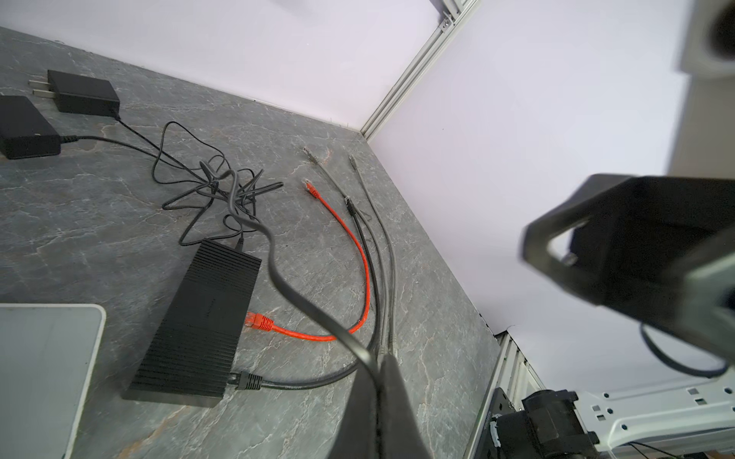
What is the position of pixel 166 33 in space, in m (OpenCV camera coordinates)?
(-0.320, -0.279, 0.401)

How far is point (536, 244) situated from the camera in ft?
0.356

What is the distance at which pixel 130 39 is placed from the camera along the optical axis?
38.2cm

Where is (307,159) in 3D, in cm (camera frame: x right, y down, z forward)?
(-13.7, -13.3, 55.3)

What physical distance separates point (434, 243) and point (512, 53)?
0.506 metres

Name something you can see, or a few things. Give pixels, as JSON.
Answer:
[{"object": "orange patch cable", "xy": [262, 322]}, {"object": "thicker black cable", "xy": [255, 383]}]

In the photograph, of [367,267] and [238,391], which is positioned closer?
[238,391]

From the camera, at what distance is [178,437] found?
0.687ft

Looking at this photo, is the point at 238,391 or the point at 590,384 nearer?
the point at 238,391

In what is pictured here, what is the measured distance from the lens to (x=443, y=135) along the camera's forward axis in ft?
2.496

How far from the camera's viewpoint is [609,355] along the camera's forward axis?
61.3 cm

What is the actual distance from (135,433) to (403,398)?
24.8 centimetres

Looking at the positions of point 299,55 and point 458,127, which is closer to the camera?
point 299,55

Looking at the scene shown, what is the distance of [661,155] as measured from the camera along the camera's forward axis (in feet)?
1.745

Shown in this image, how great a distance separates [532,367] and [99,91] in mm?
992

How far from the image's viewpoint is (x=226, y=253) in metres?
0.291

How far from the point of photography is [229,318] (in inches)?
10.11

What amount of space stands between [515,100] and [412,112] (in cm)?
28.5
